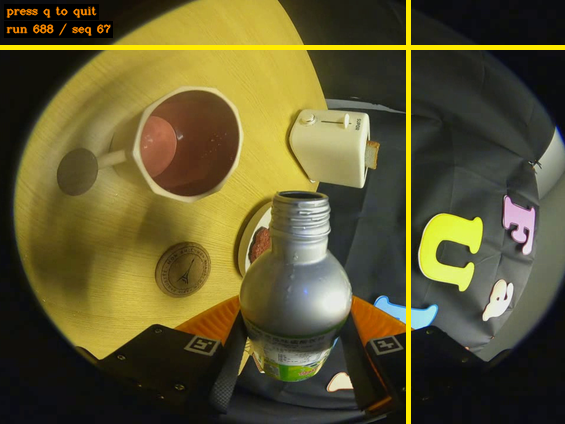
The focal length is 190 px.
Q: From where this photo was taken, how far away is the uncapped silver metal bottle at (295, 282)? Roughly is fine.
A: 9 cm
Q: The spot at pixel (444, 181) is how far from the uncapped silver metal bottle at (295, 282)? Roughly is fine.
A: 81 cm
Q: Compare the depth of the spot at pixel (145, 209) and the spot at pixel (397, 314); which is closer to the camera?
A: The spot at pixel (145, 209)
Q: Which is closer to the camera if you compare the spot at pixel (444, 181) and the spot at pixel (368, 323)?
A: The spot at pixel (368, 323)
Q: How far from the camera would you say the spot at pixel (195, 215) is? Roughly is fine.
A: 25 cm
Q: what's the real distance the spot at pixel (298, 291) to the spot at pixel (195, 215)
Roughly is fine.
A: 22 cm
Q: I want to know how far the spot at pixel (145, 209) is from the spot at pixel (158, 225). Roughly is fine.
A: 3 cm
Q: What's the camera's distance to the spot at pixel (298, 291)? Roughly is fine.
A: 8 cm
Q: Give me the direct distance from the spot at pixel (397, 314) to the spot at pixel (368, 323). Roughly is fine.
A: 64 cm
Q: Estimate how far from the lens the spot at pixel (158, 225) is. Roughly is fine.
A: 20 cm
